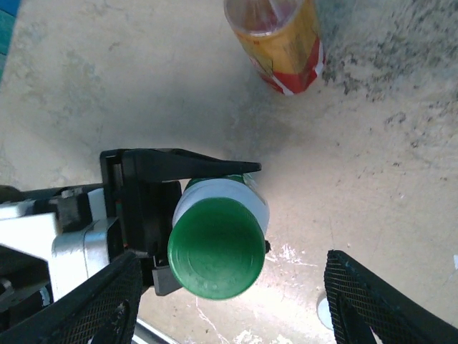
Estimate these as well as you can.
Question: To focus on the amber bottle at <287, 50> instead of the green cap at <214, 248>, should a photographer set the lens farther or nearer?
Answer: farther

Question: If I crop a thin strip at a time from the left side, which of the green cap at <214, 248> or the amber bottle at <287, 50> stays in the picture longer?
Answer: the amber bottle

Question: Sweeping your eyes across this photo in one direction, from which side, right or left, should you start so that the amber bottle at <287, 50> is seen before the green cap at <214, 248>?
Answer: right

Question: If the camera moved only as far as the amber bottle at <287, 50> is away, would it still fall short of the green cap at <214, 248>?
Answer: no

